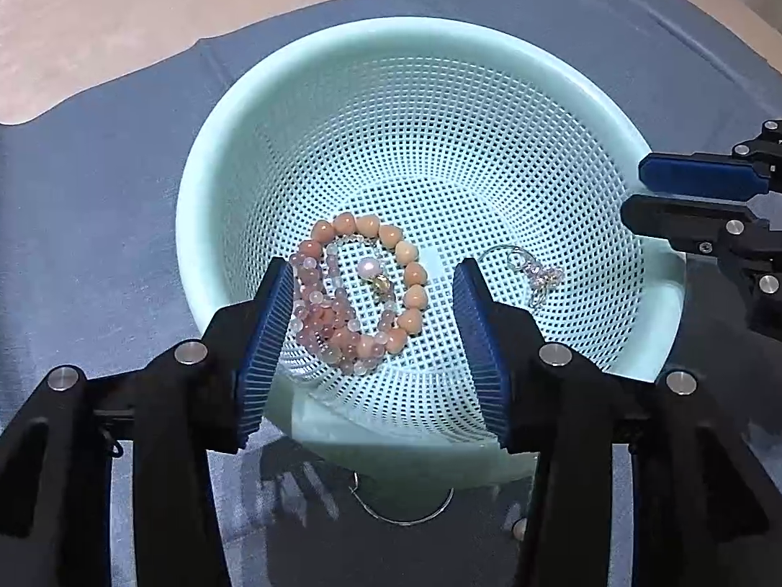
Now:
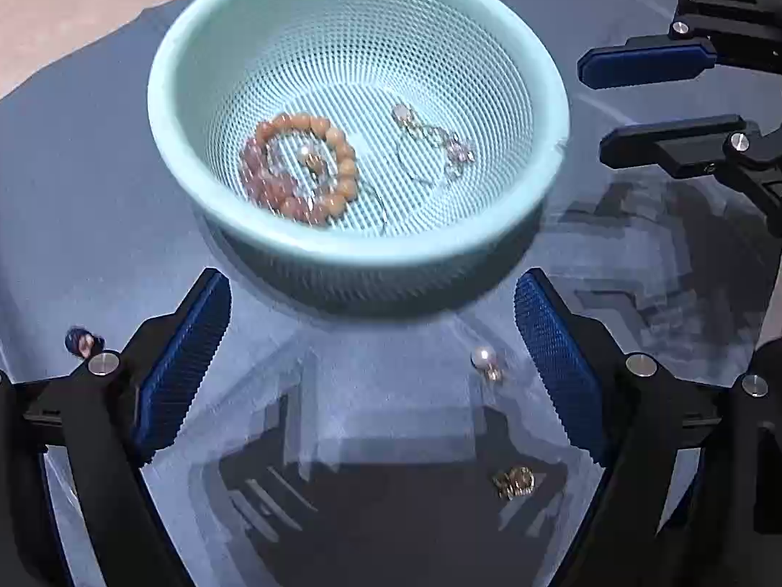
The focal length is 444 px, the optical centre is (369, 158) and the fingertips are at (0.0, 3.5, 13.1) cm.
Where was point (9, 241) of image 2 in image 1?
[16, 282]
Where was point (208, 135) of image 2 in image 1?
[254, 231]
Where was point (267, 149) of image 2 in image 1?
[323, 256]
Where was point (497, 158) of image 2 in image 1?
[587, 293]
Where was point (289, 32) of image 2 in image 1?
[363, 109]
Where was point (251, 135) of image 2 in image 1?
[307, 235]
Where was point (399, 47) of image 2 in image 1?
[486, 139]
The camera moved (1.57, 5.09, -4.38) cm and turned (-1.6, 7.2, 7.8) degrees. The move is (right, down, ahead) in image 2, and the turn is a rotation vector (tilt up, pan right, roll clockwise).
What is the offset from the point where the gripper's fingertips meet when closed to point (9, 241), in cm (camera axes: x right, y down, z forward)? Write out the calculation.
In image 1: (16, 282)
Lens distortion: too large to triangulate
Estimated depth ≈ 19.3 cm
Right of the camera ≈ -21.1 cm
Down from the camera ≈ 4.9 cm
Offset = (right, down, depth) - fingertips = (-21.1, 4.9, 19.3) - (0.0, 3.5, 13.1) = (-21.1, 1.4, 6.2) cm
Between the fingers? no
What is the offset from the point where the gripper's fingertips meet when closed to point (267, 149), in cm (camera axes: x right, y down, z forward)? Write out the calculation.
In image 1: (323, 256)
Lens distortion: small
Without the rotation = (323, 256) rotated by (1.6, -7.2, -7.8) degrees = (279, 254)
Parallax in y = 254 - 149 = 105 px
Pixels from centre = 254 - 158 = 96 px
Depth = (focal length · move down - pixels from centre · move ahead) / parallax = (444 · 5.09 - 96 · (-4.38)) / 105 = (2259.96 - (-420.48)) / 105 = 2680.44 / 105 = 25.5 cm
Right of the camera = (x - centre x) · depth / focal length = (267 - 369) · 25.5 / 444 = -5.9 cm
Down from the camera = (y - centre y) · depth / focal length = (149 - 158) · 25.5 / 444 = -0.5 cm
Offset = (right, down, depth) - fingertips = (-5.9, -0.5, 25.5) - (0.0, 3.5, 13.1) = (-5.9, -4.0, 12.4) cm
Between the fingers? no
